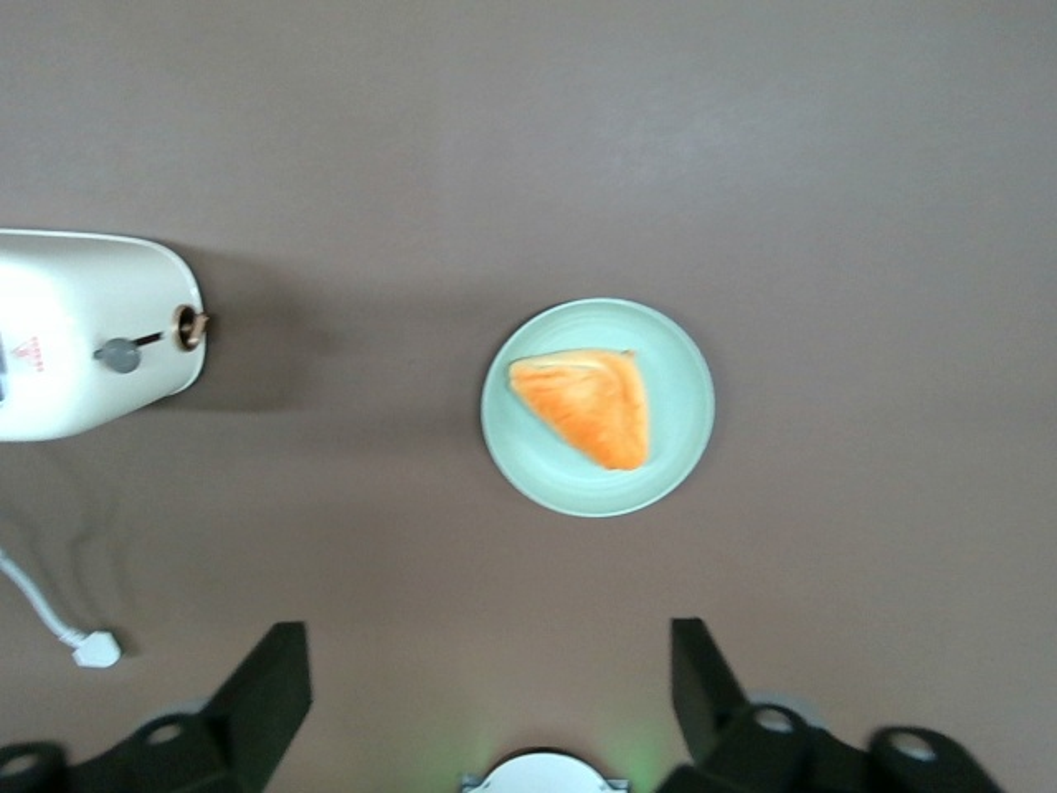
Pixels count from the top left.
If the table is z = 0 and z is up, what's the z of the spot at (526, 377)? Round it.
About 1 inch.
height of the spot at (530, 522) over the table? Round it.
About 0 inches.
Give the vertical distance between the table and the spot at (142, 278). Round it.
About 3 inches.
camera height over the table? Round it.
About 22 inches.
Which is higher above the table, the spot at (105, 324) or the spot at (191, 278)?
The spot at (105, 324).
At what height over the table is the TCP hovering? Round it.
About 16 inches.
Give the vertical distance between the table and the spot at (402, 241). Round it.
About 0 inches.
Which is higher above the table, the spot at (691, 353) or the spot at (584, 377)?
The spot at (584, 377).
